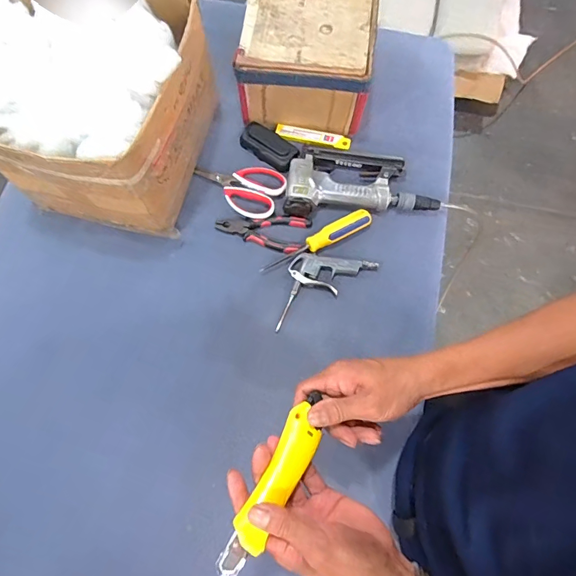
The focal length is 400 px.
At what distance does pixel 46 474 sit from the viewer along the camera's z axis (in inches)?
21.14

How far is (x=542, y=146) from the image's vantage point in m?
1.673

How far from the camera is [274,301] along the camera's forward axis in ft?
2.044

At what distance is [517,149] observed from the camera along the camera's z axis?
166.4 cm

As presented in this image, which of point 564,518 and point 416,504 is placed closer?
point 564,518

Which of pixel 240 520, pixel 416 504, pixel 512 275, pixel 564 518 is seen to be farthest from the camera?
pixel 512 275

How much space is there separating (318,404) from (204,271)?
0.334 metres

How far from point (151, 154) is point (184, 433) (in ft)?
1.276

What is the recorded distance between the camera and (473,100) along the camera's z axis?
1672mm

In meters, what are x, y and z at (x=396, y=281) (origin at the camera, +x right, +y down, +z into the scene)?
(0.175, -0.011, 0.653)

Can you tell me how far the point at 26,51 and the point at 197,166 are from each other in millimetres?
277

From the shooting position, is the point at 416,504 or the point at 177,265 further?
the point at 177,265

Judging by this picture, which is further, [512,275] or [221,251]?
[512,275]

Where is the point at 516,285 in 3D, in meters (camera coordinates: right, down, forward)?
(0.823, -0.009, 1.464)

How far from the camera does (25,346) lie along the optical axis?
0.596m

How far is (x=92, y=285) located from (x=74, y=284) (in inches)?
1.11

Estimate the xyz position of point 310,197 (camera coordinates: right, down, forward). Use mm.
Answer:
(36, -146, 649)

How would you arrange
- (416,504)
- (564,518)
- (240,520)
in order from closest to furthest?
(564,518)
(240,520)
(416,504)

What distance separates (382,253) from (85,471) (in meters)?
0.547

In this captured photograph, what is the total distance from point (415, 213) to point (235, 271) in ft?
1.041

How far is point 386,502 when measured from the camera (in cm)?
53.1

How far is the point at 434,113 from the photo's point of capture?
30.46 inches

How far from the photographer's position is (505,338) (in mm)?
376
